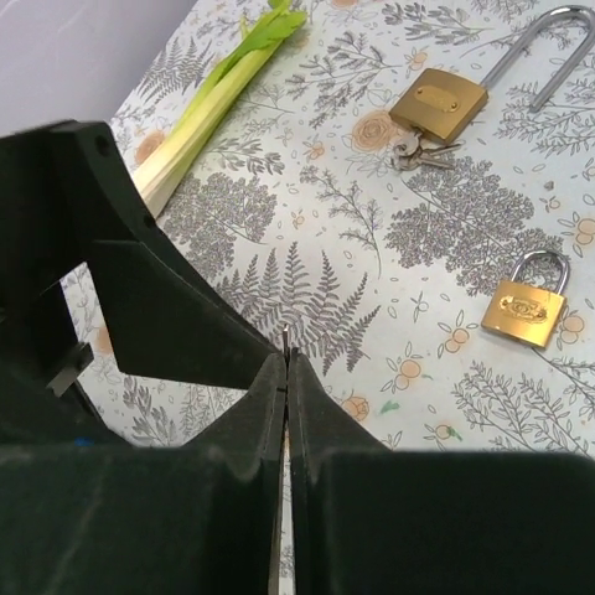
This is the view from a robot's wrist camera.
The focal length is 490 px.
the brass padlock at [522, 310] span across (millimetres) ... 35
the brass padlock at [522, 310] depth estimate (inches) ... 11
